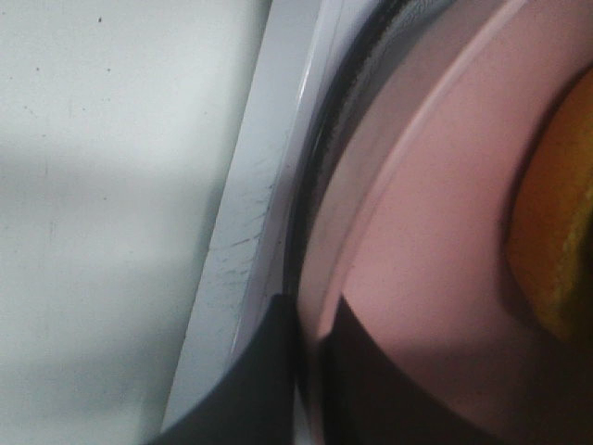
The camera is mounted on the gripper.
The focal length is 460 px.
what depth is the surface at (x=565, y=146) at
[m] Roughly is fine.
About 0.13 metres from the camera.
what depth is the surface at (x=137, y=114) at
[m] Roughly is fine.
About 0.15 metres from the camera.
what depth is the surface at (x=242, y=422) at
[m] Roughly is fine.
About 0.06 metres from the camera.
what depth is the surface at (x=157, y=166) at
[m] Roughly is fine.
About 0.16 metres from the camera.
what depth is the surface at (x=154, y=209) at
[m] Roughly is fine.
About 0.16 metres from the camera.
what depth is the surface at (x=240, y=305) at
[m] Roughly is fine.
About 0.15 metres from the camera.
How far is it from the surface at (x=157, y=166) over to the surface at (x=240, y=305)? [m] Roughly is fine.
That's roughly 0.05 metres.
Estimate depth: the surface at (x=471, y=225). [m] Roughly is fine.
The camera is 0.14 metres from the surface at (x=471, y=225).
